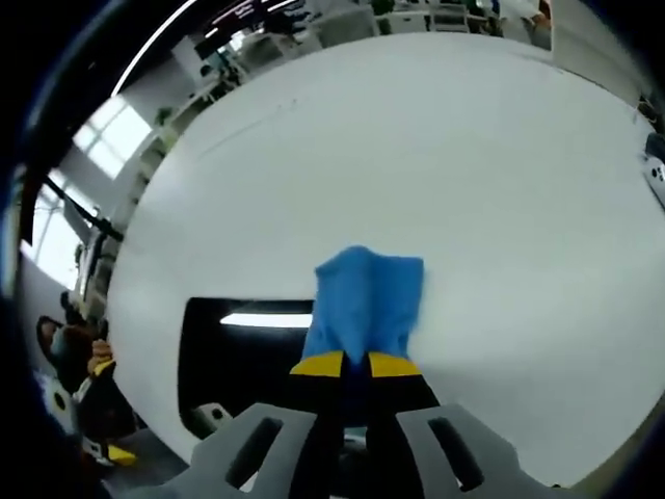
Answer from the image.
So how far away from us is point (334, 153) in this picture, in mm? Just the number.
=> 230
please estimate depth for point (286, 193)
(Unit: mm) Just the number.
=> 224
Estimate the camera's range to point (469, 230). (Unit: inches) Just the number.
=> 5.8
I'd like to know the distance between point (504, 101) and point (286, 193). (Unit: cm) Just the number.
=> 33.8
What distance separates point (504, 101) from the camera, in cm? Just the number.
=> 19.7
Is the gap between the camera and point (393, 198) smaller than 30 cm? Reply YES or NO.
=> YES
